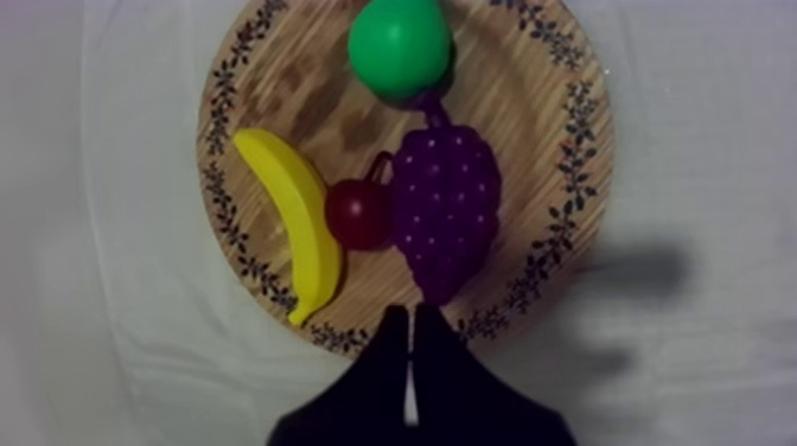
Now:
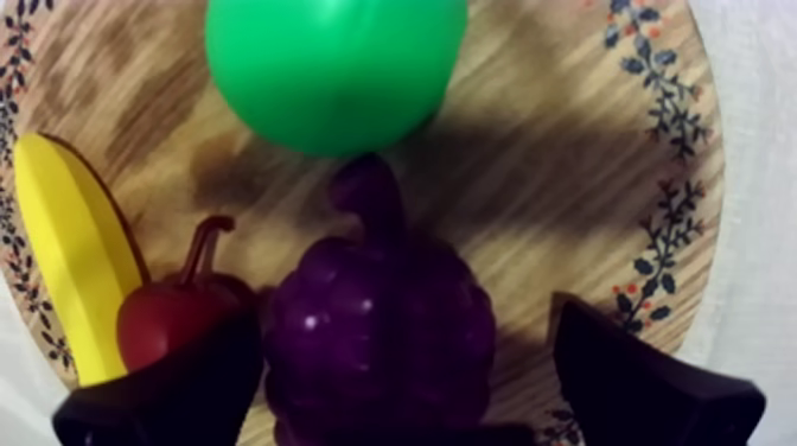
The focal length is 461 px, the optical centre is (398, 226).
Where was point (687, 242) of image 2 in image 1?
[591, 110]
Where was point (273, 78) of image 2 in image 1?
[378, 61]
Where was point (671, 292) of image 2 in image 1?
[593, 139]
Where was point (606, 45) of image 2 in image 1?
[521, 28]
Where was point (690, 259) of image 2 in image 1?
[597, 119]
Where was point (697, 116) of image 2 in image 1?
[576, 48]
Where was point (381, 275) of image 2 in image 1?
[429, 129]
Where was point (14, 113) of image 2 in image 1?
[225, 122]
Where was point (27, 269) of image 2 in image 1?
[232, 216]
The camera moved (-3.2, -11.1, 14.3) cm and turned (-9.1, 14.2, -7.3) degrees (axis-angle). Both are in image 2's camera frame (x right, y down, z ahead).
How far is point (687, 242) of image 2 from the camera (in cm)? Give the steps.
Same point in image 1: (591, 110)
Lens distortion: too large to triangulate
Estimated depth: about 13.4 cm
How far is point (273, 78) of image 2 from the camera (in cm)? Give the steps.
Same point in image 1: (378, 61)
Lens distortion: too large to triangulate
Estimated depth: about 8.9 cm
